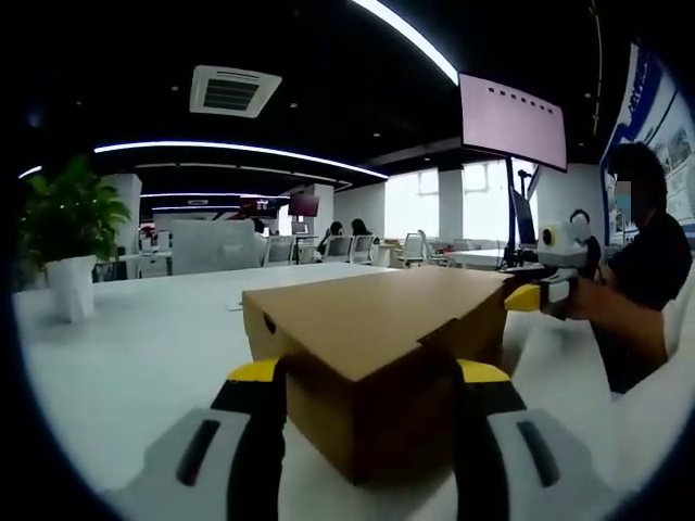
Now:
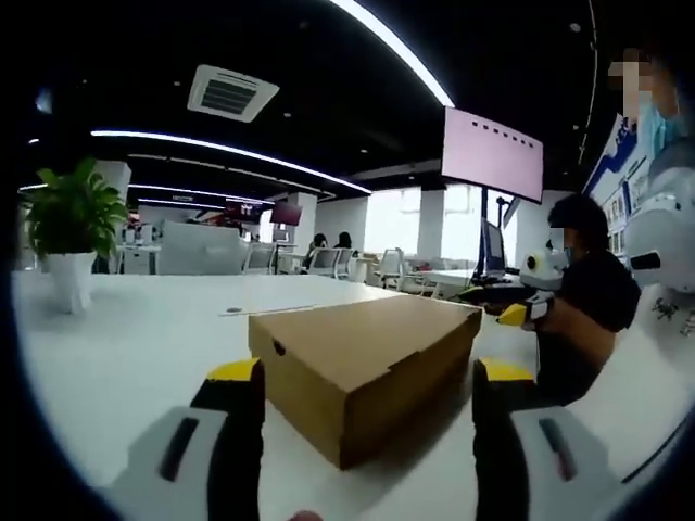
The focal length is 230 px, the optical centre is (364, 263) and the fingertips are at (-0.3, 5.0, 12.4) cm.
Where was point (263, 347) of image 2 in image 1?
[258, 329]
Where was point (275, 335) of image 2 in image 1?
[266, 310]
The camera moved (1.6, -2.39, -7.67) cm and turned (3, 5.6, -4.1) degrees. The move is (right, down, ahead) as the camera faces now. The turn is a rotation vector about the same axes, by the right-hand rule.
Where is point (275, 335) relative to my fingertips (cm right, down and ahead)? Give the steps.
In image 1: (266, 310)
Lens distortion: too large to triangulate
Depth ≈ 18.0 cm
Right of the camera ≈ -7.7 cm
Down from the camera ≈ 6.3 cm
Offset = (right, down, depth) - fingertips = (-7.7, 6.3, 18.0) - (-0.3, 5.0, 12.4) = (-7.4, 1.3, 5.6) cm
Would closing now pinch that exact spot? no
